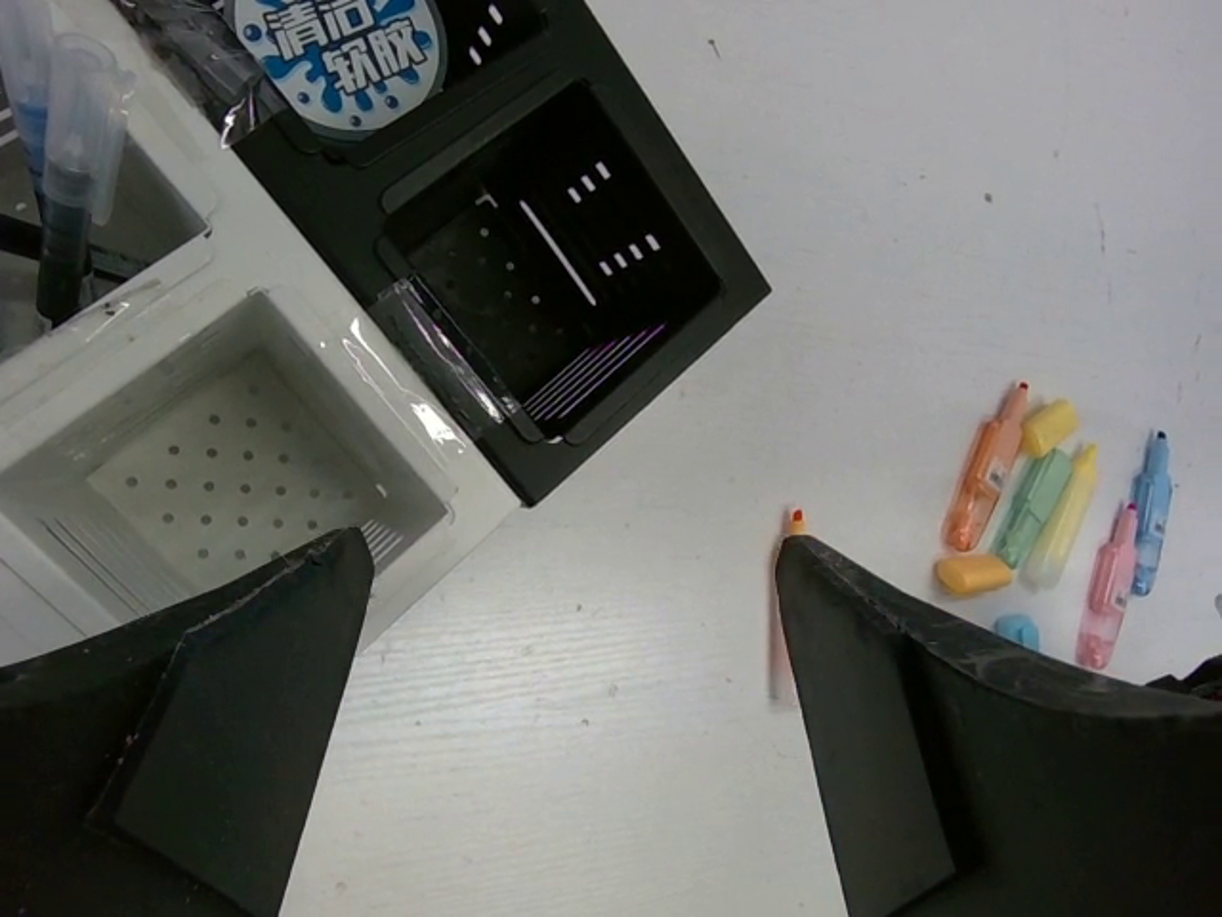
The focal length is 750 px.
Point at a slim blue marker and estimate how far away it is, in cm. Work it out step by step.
Position in the image: (1152, 488)
Edges: (1151, 589), (1154, 436)
Apparent size = sqrt((1154 - 1151)^2 + (589 - 436)^2) = 153 px
True size: about 10.8 cm
Depth = focal length * true size / apparent size = 750 * 10.8 / 153 = 52.9 cm
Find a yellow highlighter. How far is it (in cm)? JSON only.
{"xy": [1051, 554], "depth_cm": 47.2}
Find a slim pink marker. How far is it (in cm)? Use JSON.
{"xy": [1117, 554], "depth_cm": 50.1}
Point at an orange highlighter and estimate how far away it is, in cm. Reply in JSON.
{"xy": [995, 453], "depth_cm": 45.0}
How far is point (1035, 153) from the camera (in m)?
0.480
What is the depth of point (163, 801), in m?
0.083
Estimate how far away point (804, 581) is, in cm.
13.0
